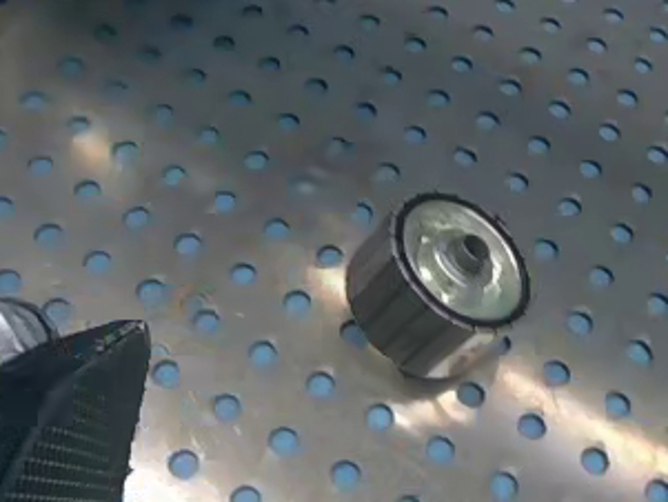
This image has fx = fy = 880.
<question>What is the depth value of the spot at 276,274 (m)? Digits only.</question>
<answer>0.221</answer>
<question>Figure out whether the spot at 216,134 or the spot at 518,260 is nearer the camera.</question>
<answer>spot at 518,260</answer>
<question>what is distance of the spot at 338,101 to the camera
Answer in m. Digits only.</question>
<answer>0.253</answer>
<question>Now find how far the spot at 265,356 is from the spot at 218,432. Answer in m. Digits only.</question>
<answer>0.022</answer>
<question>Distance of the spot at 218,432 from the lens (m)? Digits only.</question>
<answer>0.198</answer>
